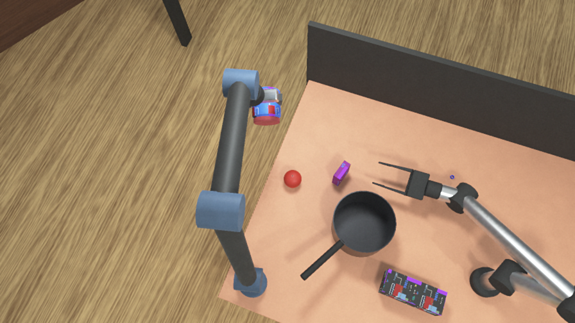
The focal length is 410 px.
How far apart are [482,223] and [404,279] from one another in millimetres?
288

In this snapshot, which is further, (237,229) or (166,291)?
(166,291)

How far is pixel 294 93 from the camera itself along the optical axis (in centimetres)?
236.3

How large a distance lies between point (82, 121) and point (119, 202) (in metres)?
0.56

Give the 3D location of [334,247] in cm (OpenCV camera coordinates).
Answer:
(14.5, 26.4, 125.7)

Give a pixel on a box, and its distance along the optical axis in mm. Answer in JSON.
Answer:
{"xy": [341, 173], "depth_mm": 1390}

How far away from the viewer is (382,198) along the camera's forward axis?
1318mm

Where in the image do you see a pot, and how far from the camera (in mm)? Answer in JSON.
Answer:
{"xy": [359, 227], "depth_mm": 1394}

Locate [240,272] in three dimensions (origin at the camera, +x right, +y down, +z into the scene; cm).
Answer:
(-11.9, 28.2, 104.1)

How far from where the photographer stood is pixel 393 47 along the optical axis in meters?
1.28

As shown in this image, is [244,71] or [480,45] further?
[480,45]

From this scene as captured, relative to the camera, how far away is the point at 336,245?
125.9 centimetres

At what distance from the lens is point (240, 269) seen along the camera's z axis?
1021 mm

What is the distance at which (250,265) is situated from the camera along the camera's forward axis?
104.6cm

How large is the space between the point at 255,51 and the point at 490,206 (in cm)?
162.2

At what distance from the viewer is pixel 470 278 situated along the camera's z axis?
1317mm

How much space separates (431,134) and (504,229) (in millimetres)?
465

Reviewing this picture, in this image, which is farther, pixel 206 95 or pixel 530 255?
pixel 206 95

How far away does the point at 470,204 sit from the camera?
1270 mm
